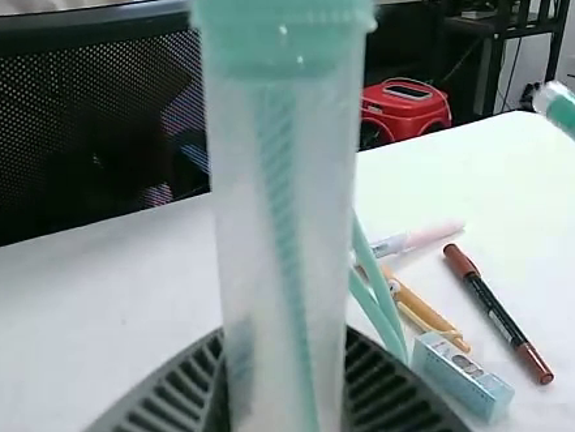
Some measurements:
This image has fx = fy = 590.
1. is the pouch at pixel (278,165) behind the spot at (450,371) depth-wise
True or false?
false
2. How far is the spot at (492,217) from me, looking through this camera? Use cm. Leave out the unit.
50.6
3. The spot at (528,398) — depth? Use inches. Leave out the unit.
12.5
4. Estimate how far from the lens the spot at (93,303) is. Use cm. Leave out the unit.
40.4
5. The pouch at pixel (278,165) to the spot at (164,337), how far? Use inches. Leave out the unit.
11.3
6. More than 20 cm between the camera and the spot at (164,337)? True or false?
true
